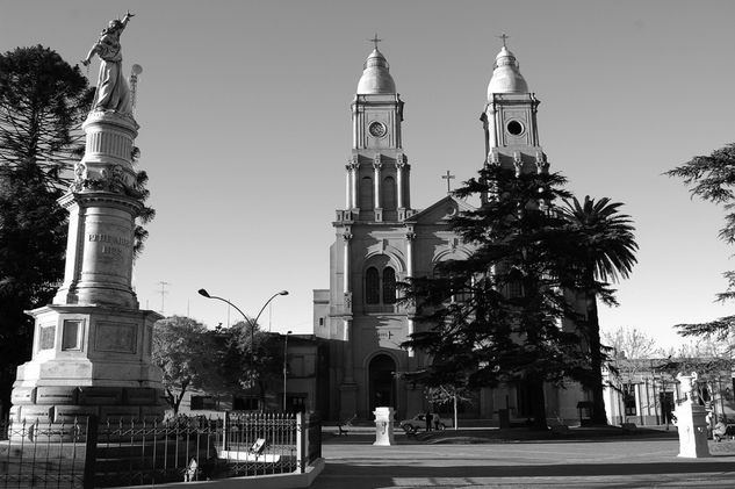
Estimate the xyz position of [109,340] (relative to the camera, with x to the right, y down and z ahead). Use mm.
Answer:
(-5817, 2175, 15594)

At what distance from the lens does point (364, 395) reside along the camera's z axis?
51625 mm

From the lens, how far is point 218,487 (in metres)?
12.0

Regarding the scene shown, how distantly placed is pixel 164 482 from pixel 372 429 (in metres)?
32.9

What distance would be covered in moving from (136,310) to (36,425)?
11.2 feet

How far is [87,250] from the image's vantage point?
1627cm

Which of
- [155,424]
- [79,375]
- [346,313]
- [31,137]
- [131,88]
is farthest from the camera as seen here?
[346,313]

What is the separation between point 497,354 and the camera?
3234 cm

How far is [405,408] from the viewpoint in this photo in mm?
51156

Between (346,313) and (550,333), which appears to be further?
(346,313)

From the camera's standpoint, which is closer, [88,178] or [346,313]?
[88,178]

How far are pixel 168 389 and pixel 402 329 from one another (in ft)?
60.4

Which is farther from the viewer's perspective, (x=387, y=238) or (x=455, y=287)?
(x=387, y=238)

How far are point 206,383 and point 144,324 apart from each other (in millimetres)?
36776

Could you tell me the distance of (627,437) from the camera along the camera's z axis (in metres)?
31.8

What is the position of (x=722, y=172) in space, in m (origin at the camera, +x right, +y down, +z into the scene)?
(11.32, -2.29, 22.02)

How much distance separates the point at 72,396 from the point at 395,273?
40.6 m

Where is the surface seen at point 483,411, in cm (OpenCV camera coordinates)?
(866, 1247, 5153)

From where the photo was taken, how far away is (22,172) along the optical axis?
29.5m

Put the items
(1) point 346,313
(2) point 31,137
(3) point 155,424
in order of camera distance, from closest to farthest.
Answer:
(3) point 155,424 < (2) point 31,137 < (1) point 346,313

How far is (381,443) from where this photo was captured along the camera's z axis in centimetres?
2848

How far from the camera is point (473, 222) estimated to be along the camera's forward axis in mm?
35750

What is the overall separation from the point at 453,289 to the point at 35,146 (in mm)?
20752
